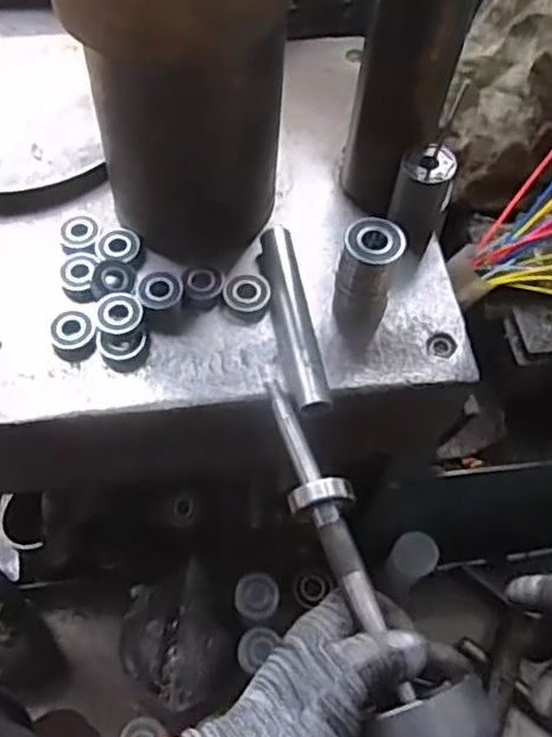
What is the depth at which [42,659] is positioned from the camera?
32.02 inches

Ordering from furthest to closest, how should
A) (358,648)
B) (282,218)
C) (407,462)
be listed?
1. (407,462)
2. (282,218)
3. (358,648)

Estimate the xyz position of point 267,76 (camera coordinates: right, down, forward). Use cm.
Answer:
(-0.6, -19.5, 48.9)

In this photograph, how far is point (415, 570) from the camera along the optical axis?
31.55 inches

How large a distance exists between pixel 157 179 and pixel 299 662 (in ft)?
1.045

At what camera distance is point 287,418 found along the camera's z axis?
0.461 m

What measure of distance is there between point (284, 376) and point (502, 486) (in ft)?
1.514

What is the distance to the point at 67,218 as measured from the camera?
1.908 ft

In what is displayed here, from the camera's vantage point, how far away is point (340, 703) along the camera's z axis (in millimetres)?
358

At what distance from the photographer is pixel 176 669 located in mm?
801

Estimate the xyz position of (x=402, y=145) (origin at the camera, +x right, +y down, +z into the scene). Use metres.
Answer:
(0.090, -0.160, 0.536)

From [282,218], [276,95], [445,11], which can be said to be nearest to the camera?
[445,11]

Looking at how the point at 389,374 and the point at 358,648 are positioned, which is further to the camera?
the point at 389,374

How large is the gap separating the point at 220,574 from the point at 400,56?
0.568 metres

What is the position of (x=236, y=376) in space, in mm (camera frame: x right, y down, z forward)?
(-29, 5, 522)

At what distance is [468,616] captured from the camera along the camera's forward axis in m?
0.863

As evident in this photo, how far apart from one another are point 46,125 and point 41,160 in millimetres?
41

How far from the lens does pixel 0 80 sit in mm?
635

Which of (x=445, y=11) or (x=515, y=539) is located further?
(x=515, y=539)

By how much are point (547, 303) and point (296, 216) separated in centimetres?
23.7

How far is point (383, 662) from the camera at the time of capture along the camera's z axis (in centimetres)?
37.7

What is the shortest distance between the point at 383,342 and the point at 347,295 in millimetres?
45

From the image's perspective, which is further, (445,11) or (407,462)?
(407,462)
